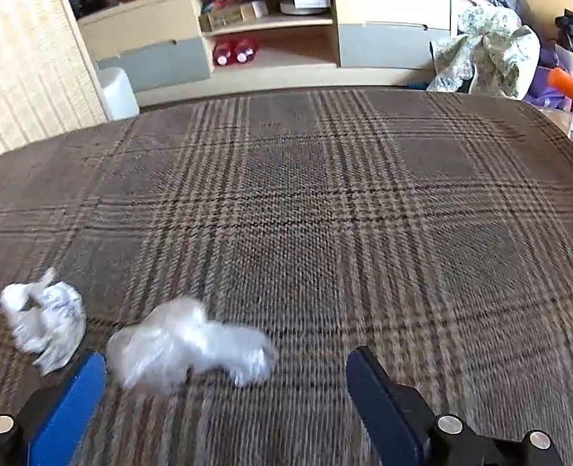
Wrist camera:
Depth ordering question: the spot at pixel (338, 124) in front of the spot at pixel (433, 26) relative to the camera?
Yes.
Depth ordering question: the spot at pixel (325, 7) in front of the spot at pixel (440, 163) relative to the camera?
No.
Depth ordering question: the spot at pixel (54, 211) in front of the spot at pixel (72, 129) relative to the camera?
Yes.
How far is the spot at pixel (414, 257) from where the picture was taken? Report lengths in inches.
8 in.
